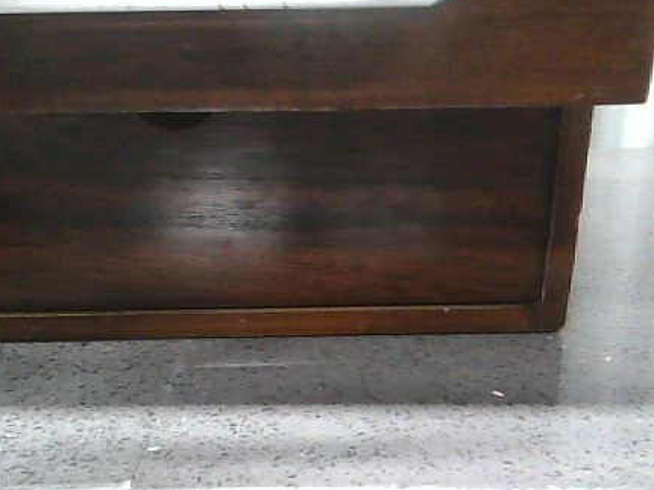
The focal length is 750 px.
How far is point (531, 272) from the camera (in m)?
0.34
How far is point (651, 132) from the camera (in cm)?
81.5
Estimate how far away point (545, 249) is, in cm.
33.3
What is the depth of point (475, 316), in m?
0.34
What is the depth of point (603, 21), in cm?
21.3
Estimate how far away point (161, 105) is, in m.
0.22
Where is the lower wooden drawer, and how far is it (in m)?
(393, 207), 0.325 m
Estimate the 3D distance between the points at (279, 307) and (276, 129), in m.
0.08
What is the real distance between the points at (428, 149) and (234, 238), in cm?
9.2
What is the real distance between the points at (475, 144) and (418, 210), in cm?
3.6
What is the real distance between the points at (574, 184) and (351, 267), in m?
0.10
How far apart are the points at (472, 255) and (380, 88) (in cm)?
12.8
